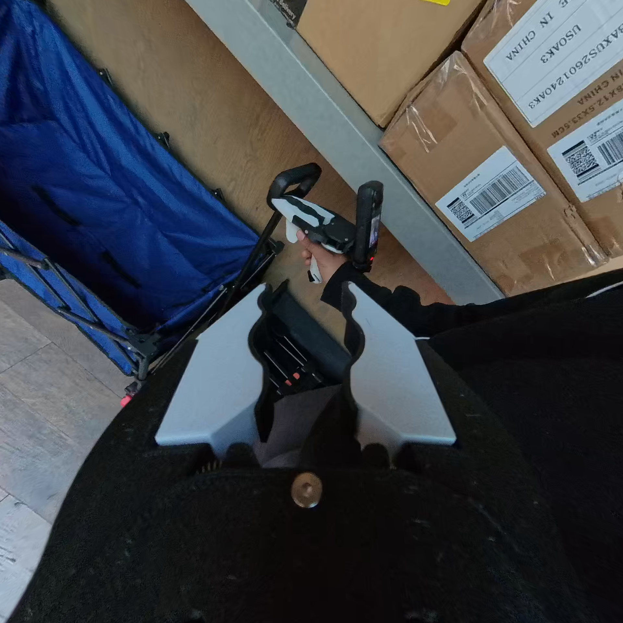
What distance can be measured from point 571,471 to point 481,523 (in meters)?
0.150

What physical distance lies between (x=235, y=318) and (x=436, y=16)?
0.488 metres

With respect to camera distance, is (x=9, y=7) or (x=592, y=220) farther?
(x=9, y=7)

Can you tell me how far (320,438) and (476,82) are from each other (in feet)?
1.428

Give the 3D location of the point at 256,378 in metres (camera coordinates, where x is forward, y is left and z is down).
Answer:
(0.078, 0.017, 0.020)

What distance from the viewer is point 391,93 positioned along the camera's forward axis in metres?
0.402

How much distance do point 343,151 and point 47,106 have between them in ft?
4.095

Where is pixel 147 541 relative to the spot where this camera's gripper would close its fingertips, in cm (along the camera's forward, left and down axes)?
(-10.9, 2.7, 5.3)

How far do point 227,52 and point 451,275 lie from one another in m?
0.774

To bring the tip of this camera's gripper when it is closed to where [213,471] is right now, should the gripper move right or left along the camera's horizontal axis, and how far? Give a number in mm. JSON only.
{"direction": "left", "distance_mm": 20}

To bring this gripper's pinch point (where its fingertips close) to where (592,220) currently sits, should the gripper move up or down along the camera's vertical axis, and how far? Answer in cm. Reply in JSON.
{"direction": "up", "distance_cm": 10.4}

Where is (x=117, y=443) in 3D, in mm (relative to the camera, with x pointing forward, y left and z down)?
(61, 45, 31)

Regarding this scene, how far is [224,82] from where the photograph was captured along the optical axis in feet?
2.313

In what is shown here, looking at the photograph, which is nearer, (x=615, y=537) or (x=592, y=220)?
(x=615, y=537)

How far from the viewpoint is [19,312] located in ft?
2.919

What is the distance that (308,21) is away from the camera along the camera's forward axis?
395 mm

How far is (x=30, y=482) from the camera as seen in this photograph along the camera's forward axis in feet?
2.474

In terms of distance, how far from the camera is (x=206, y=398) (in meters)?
0.072

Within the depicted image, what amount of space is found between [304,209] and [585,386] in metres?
0.390

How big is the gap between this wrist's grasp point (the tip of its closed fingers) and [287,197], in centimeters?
33.9

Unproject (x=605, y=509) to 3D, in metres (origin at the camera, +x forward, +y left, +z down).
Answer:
(0.127, -0.143, 0.096)

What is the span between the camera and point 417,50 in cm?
36.3

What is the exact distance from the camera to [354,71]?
405 millimetres

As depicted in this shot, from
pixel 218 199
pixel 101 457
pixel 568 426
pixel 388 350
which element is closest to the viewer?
pixel 101 457

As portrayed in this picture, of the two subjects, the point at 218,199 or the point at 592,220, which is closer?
the point at 592,220

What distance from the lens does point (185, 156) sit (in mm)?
915

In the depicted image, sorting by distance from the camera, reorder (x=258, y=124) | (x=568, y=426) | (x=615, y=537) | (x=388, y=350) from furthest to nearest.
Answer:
(x=258, y=124), (x=568, y=426), (x=615, y=537), (x=388, y=350)
